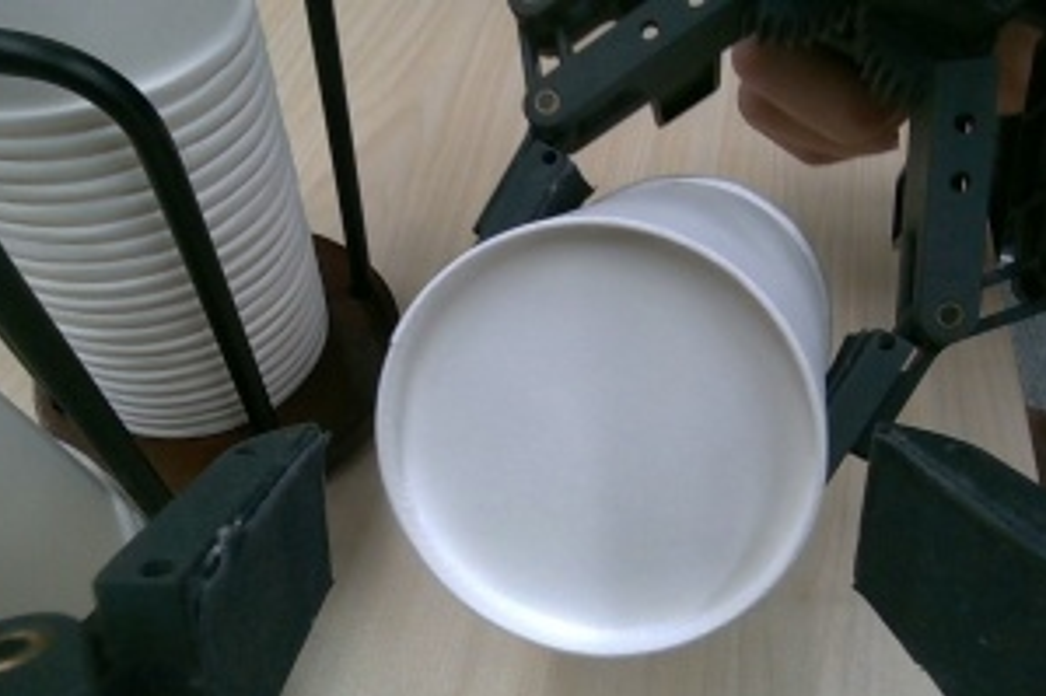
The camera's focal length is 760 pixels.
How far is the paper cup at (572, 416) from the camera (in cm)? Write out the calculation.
Physical size ~ 5.7 cm
Edges: (379, 416), (823, 416)
Size in pixels = 823 - 379 = 444 px
Distance = focal length * physical size / size in pixels = 760 * 5.7 / 444 = 9.8 cm
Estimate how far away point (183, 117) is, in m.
0.14
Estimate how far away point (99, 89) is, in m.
0.12
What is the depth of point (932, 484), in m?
0.08
